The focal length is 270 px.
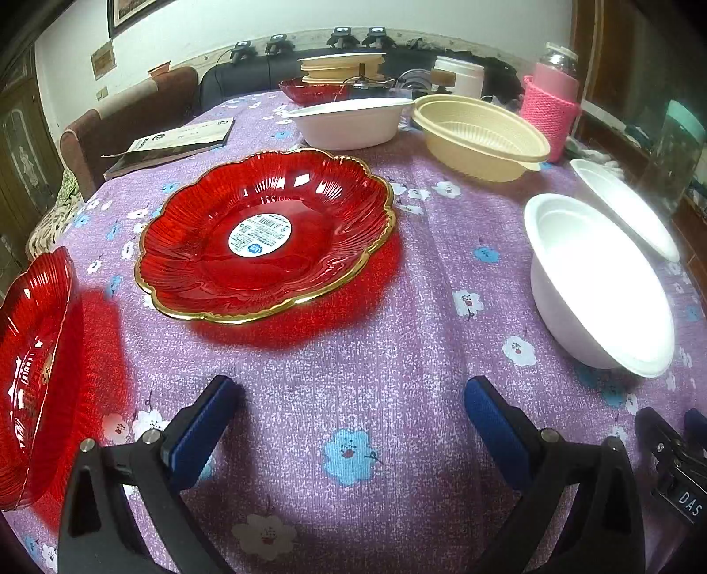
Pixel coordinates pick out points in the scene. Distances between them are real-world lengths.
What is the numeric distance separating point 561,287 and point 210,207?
222 millimetres

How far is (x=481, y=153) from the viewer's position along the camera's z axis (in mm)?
178

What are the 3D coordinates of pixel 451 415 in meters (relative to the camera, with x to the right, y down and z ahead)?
(0.043, 0.050, 0.104)

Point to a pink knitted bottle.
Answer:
[548, 102]

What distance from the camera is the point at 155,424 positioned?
0.096 metres

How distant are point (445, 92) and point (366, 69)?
13.3cm

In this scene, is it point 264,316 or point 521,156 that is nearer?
point 264,316

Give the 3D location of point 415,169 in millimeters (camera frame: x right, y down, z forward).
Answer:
(58, -116, 221)

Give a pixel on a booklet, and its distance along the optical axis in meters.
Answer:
(177,141), 0.291 meters

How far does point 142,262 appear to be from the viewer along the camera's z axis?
0.122m

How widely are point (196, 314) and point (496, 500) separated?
153mm

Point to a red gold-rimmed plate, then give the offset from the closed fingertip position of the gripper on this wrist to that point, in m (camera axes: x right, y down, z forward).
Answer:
[265,239], offset (-0.054, -0.073, 0.036)

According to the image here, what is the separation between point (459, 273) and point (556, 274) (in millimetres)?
64

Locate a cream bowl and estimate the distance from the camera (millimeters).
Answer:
(480,133), 251 millimeters

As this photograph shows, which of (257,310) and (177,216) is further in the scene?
(177,216)

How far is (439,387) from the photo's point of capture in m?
0.112

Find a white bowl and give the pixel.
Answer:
(601,283)

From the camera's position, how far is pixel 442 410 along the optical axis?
0.106 metres

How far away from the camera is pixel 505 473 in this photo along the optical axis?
64 mm

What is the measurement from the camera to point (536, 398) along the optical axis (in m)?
0.105

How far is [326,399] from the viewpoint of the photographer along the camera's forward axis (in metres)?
0.109

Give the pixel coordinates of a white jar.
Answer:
[461, 73]

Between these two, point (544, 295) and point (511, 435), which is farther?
point (544, 295)
